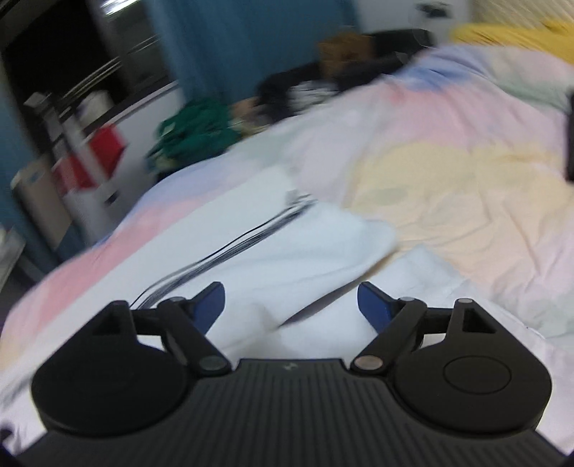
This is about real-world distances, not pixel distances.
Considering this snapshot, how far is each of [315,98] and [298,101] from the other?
142 millimetres

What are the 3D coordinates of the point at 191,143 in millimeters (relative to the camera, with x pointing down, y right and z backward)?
(-365, -437, -1063)

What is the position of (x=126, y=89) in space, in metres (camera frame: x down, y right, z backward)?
(-0.888, -1.061, -1.302)

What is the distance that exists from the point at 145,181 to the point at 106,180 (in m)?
0.63

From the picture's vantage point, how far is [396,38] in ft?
3.88

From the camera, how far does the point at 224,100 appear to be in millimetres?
1388

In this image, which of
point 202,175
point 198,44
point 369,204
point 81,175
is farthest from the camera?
point 198,44

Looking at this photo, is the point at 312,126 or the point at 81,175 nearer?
the point at 312,126

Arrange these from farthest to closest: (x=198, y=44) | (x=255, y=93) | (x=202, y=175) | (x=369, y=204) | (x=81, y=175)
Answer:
(x=255, y=93) → (x=198, y=44) → (x=81, y=175) → (x=202, y=175) → (x=369, y=204)

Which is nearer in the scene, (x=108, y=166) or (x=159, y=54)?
(x=108, y=166)

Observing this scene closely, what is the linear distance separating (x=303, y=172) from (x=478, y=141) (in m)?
0.30

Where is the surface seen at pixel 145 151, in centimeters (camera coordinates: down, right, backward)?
(-47.0, -90.4, -142.9)

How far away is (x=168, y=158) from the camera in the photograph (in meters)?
1.07

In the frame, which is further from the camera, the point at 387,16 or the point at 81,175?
the point at 387,16

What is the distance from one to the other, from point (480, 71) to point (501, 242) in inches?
22.82

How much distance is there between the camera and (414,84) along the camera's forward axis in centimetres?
54.8

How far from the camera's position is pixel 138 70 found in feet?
4.09

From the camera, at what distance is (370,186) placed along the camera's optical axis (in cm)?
34.7

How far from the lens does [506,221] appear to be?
235 mm

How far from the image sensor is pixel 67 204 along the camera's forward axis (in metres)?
0.94

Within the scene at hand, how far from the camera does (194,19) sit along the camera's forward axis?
105.6 cm

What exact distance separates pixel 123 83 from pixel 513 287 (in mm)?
1963

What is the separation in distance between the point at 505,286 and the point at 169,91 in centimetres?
171.3
